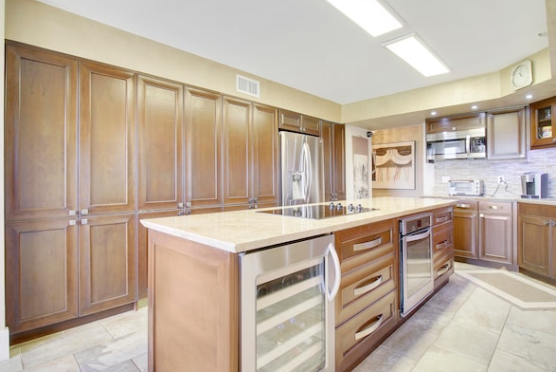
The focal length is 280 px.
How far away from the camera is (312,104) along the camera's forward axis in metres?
4.48

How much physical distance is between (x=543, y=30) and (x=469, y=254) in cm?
275

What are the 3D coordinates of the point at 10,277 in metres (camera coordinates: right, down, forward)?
(-1.86, 0.64, 1.99)

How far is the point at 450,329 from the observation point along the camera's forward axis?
2.19 m

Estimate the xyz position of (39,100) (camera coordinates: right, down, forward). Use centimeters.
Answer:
(-177, -64, 211)

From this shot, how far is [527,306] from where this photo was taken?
2.57m

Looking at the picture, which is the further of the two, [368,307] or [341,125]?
[341,125]

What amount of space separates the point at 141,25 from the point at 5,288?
89.0 inches

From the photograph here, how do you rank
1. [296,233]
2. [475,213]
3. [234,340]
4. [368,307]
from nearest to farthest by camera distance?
1. [234,340]
2. [296,233]
3. [368,307]
4. [475,213]

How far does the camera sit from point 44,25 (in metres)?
2.16

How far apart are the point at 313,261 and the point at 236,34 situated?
2243mm

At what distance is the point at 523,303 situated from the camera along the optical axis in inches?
104

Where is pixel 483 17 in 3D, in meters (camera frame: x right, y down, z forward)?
(1.73, -1.41, 2.35)

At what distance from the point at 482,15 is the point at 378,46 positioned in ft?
2.81

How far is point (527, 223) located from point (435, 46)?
238 cm

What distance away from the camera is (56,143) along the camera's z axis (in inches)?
85.7

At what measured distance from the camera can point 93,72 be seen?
7.74ft

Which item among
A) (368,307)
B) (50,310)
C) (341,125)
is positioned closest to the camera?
(368,307)

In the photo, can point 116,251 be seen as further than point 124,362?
Yes

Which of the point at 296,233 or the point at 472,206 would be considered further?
the point at 472,206

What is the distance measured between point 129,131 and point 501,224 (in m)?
4.48

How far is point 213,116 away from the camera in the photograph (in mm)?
3147

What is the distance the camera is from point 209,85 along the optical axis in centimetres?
315
